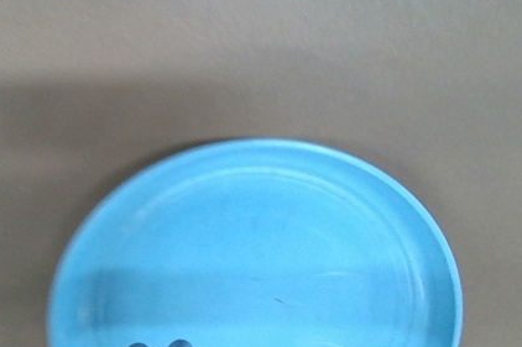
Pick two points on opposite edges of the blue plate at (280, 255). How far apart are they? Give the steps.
Real size ≈ 18.7 cm
Opposite edges: (64, 259), (461, 321)
Size in the image = √((461 - 64)² + (321 - 259)²) = 402 px
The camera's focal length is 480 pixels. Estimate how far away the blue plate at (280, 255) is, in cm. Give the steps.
Depth = focal length × real size / size in the image = 480 × 18.7 / 402 = 22.3 cm
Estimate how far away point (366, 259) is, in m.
0.235
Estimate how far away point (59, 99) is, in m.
0.215
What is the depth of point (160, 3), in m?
0.202
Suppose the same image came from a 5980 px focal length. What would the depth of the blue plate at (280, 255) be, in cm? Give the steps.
Depth = focal length × real size / size in the image = 5980 × 18.7 / 402 = 278.2 cm
